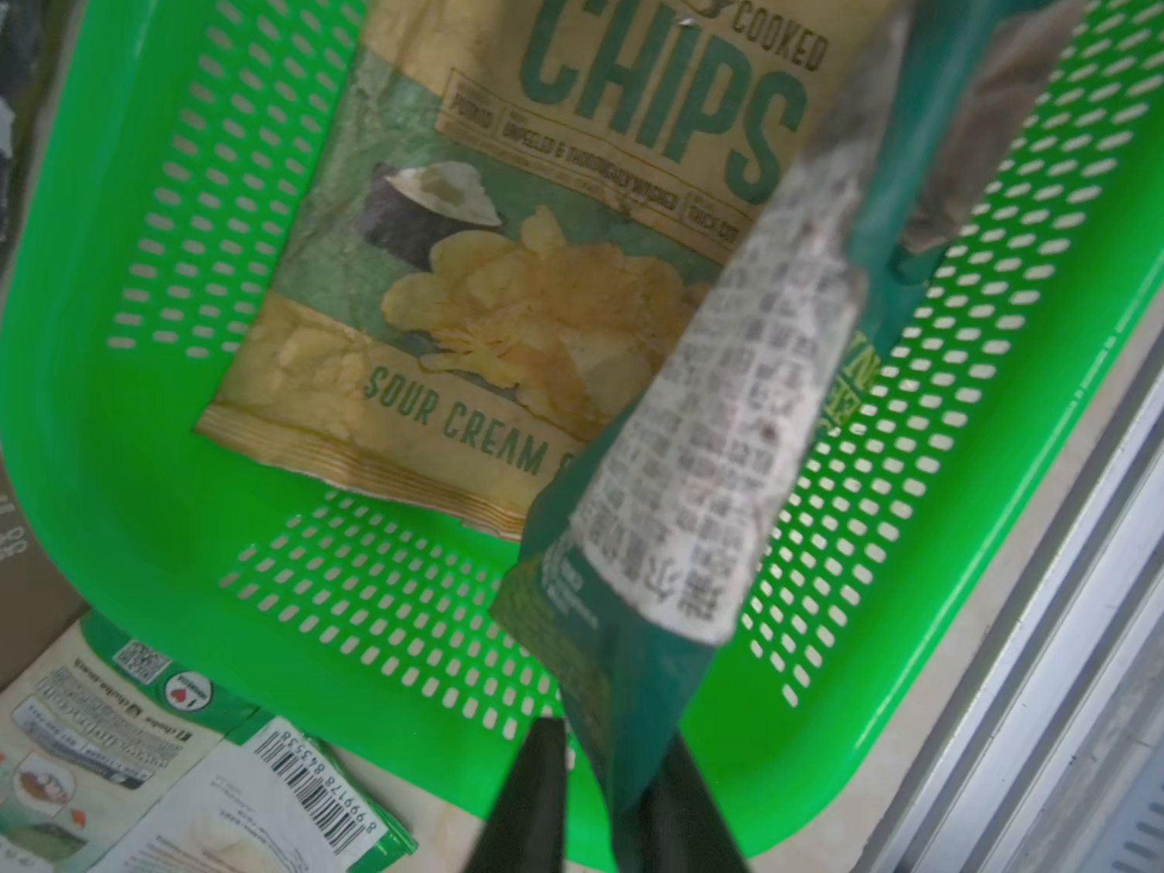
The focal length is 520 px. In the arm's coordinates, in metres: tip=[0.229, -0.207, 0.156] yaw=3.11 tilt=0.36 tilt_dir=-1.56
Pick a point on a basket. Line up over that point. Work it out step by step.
Basket: at (318, 594)
Going straight down, the gripper lands at: (583, 725)
Offset right in the picture ≈ -0.090 m
Offset up in the picture ≈ -0.008 m, ignoring height (the point only appears above the landing spot because of the viewpoint)
Picture right, in the arm's axes = (cos(yaw), sin(yaw)) = (cos(3.11), sin(3.11)) = (-1.000, 0.032)
Picture up, in the arm's axes = (-sin(yaw), cos(yaw)) = (-0.032, -1.000)
Move = offset right × picture right + offset up × picture up = -0.090 × (-1.000, 0.032) + (-0.008) × (-0.032, -1.000) = (0.090, 0.005) m
New position = tip + move = (0.229, -0.207) + (0.090, 0.005) = (0.319, -0.202) m
Length of the move = √(0.090² + 0.005²) = 0.090 m
Lined up to begin with (within 0.02 m)? 0.090 ≥ 0.02, so no
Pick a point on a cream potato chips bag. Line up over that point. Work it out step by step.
Cream potato chips bag: at (581, 106)
Going straight down, the gripper lands at: (583, 725)
Offset right in the picture ≈ -0.002 m
Offset up in the picture ≈ 0.154 m
Picture right, in the arm's axes = (cos(yaw), sin(yaw)) = (cos(3.11), sin(3.11)) = (-1.000, 0.032)
Picture up, in the arm's axes = (-sin(yaw), cos(yaw)) = (-0.032, -1.000)
Move = offset right × picture right + offset up × picture up = -0.002 × (-1.000, 0.032) + 0.154 × (-0.032, -1.000) = (-0.003, -0.154) m
New position = tip + move = (0.229, -0.207) + (-0.003, -0.154) = (0.226, -0.361) m
Length of the move = √((-0.003)² + (-0.154)²) = 0.154 m
Lined up to begin with (within 0.02 m)? 0.154 ≥ 0.02, so no
